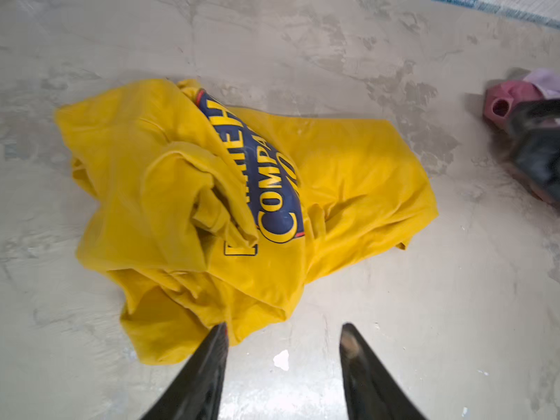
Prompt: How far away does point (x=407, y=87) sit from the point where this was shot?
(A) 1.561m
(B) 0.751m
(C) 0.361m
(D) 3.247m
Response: C

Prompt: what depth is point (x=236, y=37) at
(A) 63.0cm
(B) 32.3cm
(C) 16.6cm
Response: B

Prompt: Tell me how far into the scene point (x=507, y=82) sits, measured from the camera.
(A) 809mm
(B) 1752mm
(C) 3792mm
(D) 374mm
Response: D

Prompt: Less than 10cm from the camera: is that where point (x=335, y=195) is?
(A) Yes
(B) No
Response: B

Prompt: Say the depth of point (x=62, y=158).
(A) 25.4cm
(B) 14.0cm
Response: A

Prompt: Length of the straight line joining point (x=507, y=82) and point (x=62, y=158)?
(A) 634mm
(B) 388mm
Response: A

